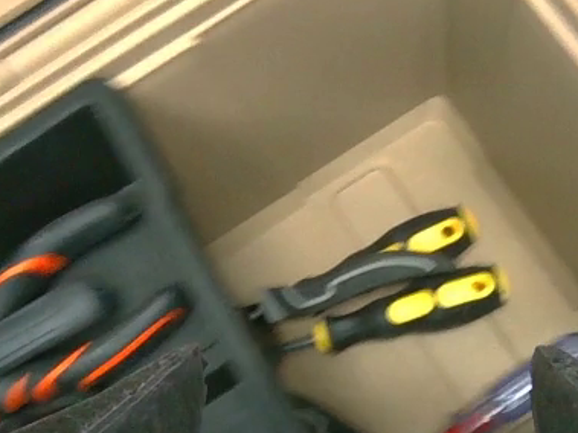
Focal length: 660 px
**Question:** What is the distance between the camera and the spot at pixel 389,16?
**Answer:** 293 mm

**Question:** depth of the spot at pixel 401,359
**Answer:** 353 mm

**Question:** How far do you reckon the spot at pixel 60,17 is from the spot at pixel 401,359?
**Answer:** 229 mm

**Question:** Tell me the distance from the viewpoint to the spot at pixel 191,365.
**Answer:** 138 mm

**Question:** How much farther into the scene does the spot at pixel 279,282 lie than the spot at pixel 179,398?
**Answer:** 249 mm

**Question:** Which of the spot at pixel 185,137 and the spot at pixel 60,17 is the camera farther from?
**Answer:** the spot at pixel 185,137

**Question:** If you measured straight from the spot at pixel 279,282 to the spot at pixel 179,398 with a ruler, what would you get?
**Answer:** 249 mm

**Question:** Can you measure the spot at pixel 191,365 to the spot at pixel 185,137?
**Answer:** 165 mm

